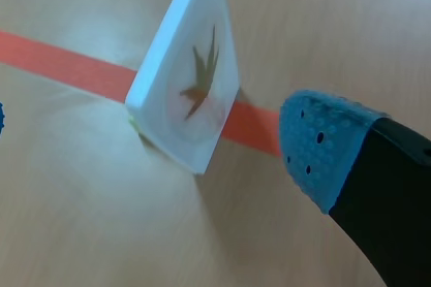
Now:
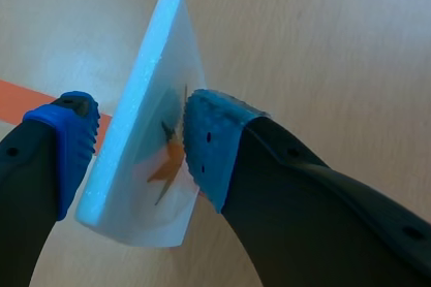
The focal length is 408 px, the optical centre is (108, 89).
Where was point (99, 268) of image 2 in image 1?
[121, 192]
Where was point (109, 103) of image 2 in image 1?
[131, 60]
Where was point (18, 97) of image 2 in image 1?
[52, 56]
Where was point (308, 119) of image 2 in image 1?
[302, 71]
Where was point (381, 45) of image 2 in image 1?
[369, 10]
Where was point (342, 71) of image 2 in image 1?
[334, 32]
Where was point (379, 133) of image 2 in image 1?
[363, 83]
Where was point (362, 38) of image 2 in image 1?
[353, 4]
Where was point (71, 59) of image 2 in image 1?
[99, 24]
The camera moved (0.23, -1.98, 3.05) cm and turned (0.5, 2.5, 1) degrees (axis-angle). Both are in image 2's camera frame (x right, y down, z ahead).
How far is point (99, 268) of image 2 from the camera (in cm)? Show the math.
Same point in image 1: (121, 192)
Lens distortion: small
Without the rotation = (121, 192) rotated by (-0.5, -2.5, -1) degrees = (105, 196)
Disparity in y = 196 - 268 = -72 px
Pixels from centre = 196 - 89 = 107 px
Depth = (focal length * move down - pixels from centre * move ahead) / disparity = (408 * (-1.98) - 107 * 3.05) / (-72) = (-807.84 - 326.35) / (-72) = -1134.19 / (-72) = 15.8 cm
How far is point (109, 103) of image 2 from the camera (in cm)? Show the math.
Same point in image 1: (131, 60)
Lens distortion: small
Without the rotation = (131, 60) rotated by (-0.5, -2.5, -1) degrees = (113, 63)
Disparity in y = 63 - 103 = -40 px
Pixels from centre = 63 - 89 = -26 px
Depth = (focal length * move down - pixels from centre * move ahead) / disparity = (408 * (-1.98) - (-26) * 3.05) / (-40) = (-807.84 - (-79.3)) / (-40) = -728.54 / (-40) = 18.2 cm
